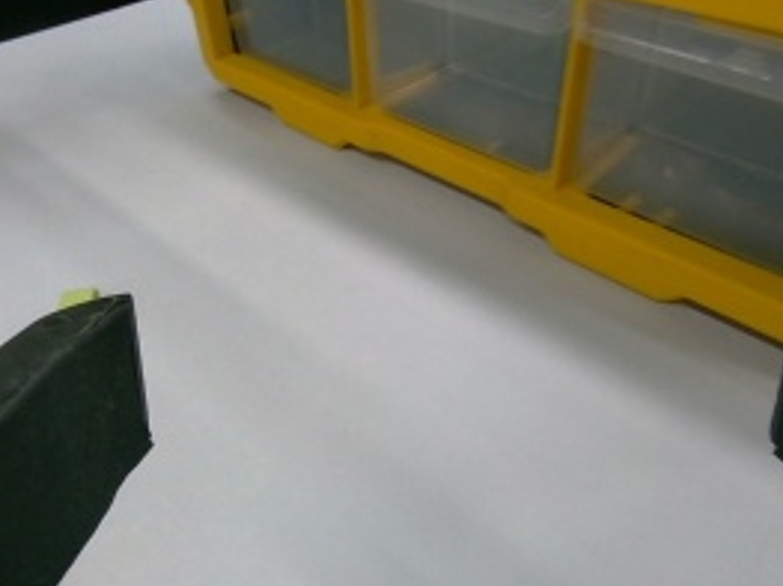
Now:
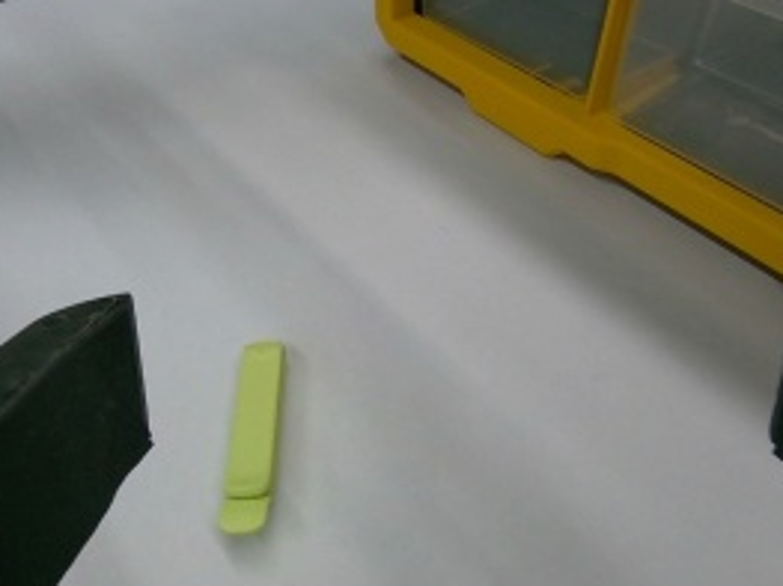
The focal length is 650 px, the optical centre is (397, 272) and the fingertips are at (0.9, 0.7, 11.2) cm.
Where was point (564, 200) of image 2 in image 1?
[346, 177]
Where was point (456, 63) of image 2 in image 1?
[268, 87]
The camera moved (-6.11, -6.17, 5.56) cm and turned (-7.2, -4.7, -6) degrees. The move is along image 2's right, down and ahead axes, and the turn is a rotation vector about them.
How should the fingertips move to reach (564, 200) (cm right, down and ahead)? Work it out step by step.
Match in image 1: (346, 177)
Lens distortion: small
With the camera's turn undone = (346, 177) rotated by (7.2, 4.7, 6) degrees = (414, 90)
Parallax in x = 414 - 564 = -150 px
Pixels from centre = 414 - 397 = 17 px
Depth = (focal length · move right - pixels from centre · move ahead) / parallax = (650 · (-6.11) - 17 · 5.56) / (-150) = (-3971.5 - 94.52) / (-150) = -4066.02 / (-150) = 27.1 cm
Right of the camera = (x - centre x) · depth / focal length = (564 - 397) · 27.1 / 650 = 7.0 cm
Down from the camera = (y - centre y) · depth / focal length = (200 - 272) · 27.1 / 650 = -3.0 cm
From the fingertips = (right, down, depth) - fingertips = (7.0, -3.0, 27.1) - (0.9, 0.7, 11.2) = (6.1, -3.7, 15.9) cm
Between the fingers? no
